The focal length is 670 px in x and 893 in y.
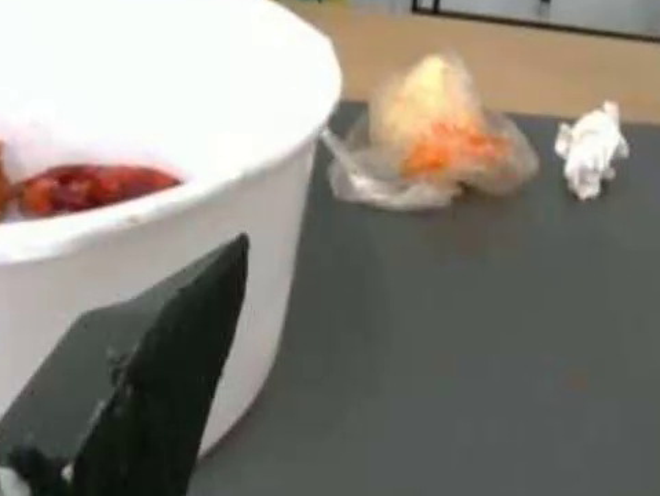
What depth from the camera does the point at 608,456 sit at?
256 mm

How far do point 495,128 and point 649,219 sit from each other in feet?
0.371

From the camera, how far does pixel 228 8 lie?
0.329 metres

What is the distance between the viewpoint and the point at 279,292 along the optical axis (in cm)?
25.3

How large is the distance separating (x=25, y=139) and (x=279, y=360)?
0.509ft

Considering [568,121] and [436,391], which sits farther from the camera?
[568,121]

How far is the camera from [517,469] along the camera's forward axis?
0.823 feet

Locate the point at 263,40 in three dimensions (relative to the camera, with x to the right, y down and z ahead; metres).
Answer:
(-0.028, -0.070, 0.314)

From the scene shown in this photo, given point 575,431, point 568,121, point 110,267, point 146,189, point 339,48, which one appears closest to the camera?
point 110,267

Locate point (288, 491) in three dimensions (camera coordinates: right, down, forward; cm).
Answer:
(-1.4, 6.5, 24.1)

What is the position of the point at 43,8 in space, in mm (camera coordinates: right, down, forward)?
(-132, -84, 347)

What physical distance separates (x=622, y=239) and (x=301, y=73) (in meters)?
0.224

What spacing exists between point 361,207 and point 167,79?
0.116 meters

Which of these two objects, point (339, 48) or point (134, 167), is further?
point (339, 48)

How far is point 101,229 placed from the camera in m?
0.169

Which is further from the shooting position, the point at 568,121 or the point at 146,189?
the point at 568,121

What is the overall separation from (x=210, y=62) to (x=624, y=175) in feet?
0.997

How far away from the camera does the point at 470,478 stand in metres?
0.247

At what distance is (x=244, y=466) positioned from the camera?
24.7 cm

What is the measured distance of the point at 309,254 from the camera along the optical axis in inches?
13.90

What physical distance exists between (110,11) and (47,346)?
197 millimetres

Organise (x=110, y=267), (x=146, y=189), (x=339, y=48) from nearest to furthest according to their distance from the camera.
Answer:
(x=110, y=267), (x=146, y=189), (x=339, y=48)

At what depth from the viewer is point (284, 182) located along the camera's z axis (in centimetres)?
22.3
